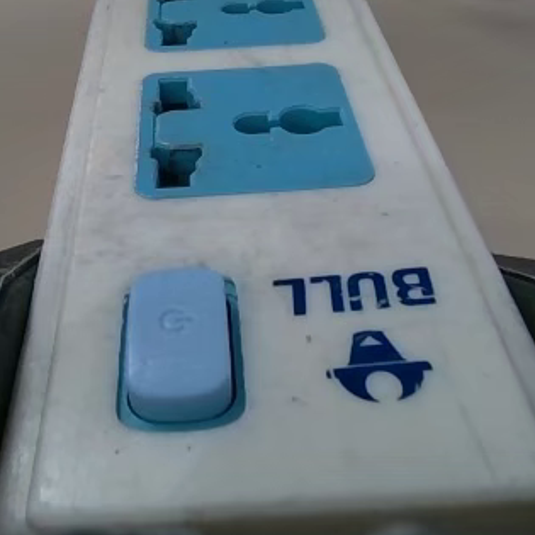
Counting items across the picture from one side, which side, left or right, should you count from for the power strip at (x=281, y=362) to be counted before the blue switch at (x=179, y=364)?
Right.
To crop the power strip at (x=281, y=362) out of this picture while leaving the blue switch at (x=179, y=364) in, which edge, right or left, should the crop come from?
Right.
